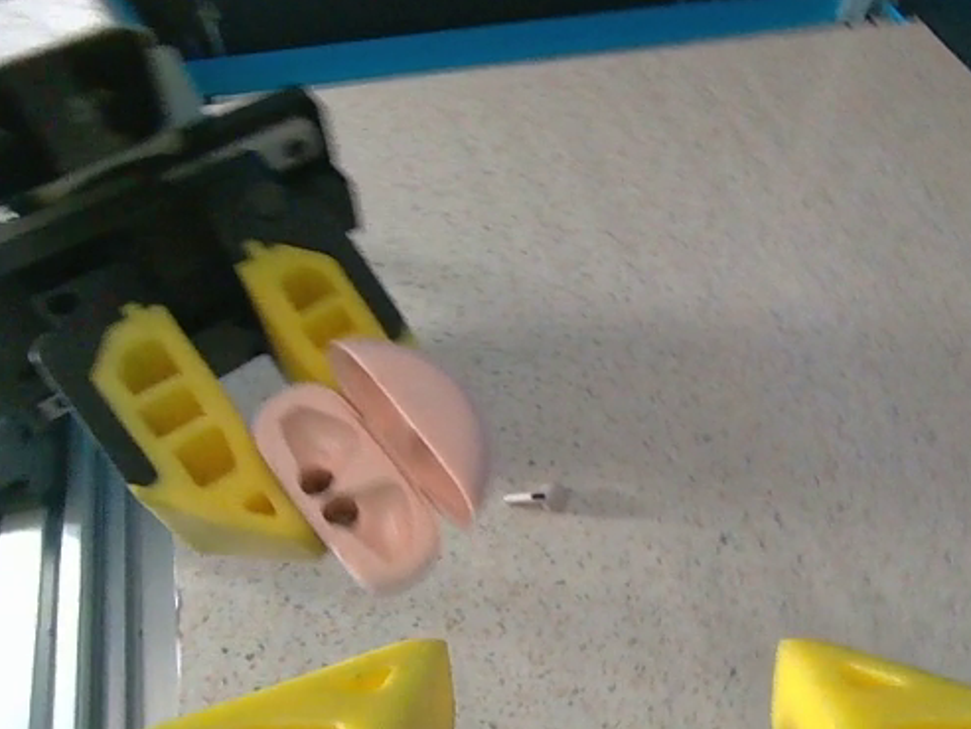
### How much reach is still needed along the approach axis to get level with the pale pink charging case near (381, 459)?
About 2.9 in along the axis.

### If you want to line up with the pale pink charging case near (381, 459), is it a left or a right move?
Left, that's it.

